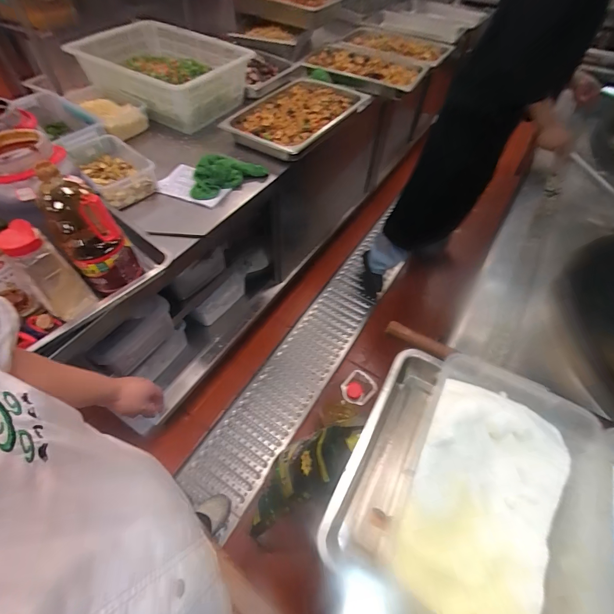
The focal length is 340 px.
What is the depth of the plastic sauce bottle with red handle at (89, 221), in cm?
66.0
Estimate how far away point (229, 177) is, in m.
0.976
